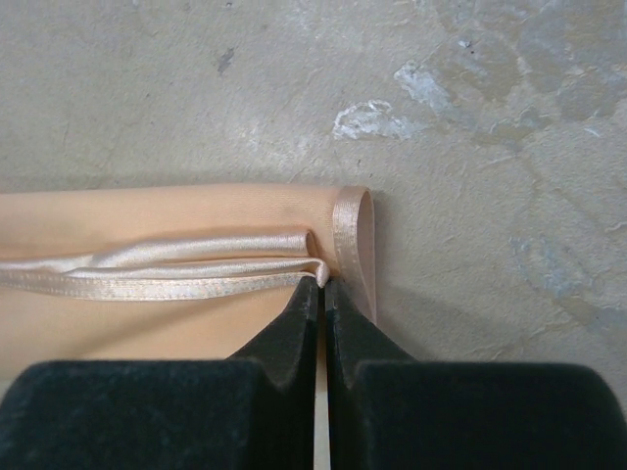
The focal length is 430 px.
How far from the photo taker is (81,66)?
0.628 ft

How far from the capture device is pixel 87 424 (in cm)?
3.1

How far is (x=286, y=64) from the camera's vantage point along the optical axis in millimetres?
160

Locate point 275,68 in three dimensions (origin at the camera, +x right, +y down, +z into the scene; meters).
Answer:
(-0.014, -0.063, 0.161)

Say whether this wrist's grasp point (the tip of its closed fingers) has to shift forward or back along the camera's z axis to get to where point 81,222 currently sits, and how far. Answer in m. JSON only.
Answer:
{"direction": "forward", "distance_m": 0.031}

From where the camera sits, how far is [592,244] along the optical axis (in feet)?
0.43

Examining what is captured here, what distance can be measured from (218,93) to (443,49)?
0.09 metres

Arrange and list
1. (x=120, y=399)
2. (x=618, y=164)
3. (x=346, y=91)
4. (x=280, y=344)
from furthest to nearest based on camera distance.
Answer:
(x=346, y=91) > (x=618, y=164) > (x=280, y=344) > (x=120, y=399)

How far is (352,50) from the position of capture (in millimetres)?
151

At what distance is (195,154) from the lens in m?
0.17

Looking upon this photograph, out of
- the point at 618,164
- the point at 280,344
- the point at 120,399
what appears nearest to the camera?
the point at 120,399

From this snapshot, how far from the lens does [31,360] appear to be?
0.19 metres

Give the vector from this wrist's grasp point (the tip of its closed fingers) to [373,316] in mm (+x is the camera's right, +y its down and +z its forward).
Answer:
(18, 11, 1)

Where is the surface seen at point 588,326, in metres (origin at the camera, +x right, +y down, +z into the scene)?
(0.088, 0.029, 0.132)

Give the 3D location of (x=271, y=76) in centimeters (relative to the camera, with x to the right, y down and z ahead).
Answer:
(-1.6, -6.0, 16.2)

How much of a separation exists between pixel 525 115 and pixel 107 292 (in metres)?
0.17

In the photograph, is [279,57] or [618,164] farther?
[279,57]

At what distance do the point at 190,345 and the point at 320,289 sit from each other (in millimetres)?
72

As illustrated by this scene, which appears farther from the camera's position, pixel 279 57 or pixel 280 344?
pixel 279 57

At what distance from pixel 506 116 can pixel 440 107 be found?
0.070 ft

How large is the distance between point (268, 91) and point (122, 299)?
3.95 inches

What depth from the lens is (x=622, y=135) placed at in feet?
0.41

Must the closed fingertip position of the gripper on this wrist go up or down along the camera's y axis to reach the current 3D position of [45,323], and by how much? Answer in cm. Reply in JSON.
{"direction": "down", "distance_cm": 2.1}

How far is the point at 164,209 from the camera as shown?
168mm

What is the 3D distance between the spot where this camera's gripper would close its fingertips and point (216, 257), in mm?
42
